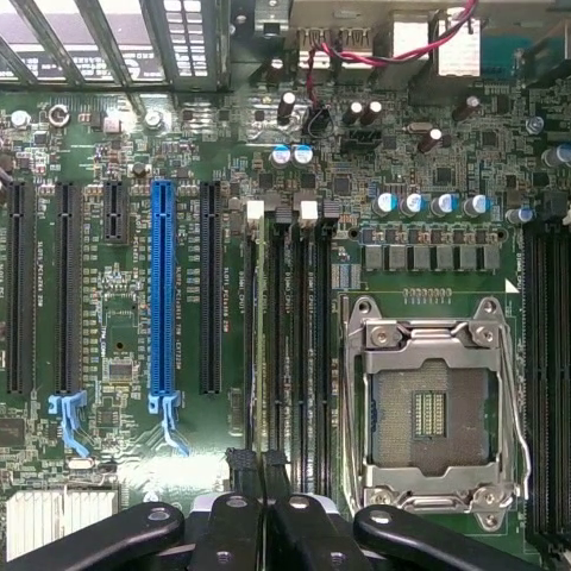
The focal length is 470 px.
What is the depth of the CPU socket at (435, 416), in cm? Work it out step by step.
Physical size ≈ 8.4 cm
Edges: (435, 319), (435, 512)
Apparent size = 512 - 319 = 193 px
Distance = focal length * physical size / apparent size = 470 * 8.4 / 193 = 20.5 cm
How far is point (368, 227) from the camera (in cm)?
20.8
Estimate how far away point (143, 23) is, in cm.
15.8
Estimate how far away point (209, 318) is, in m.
0.204
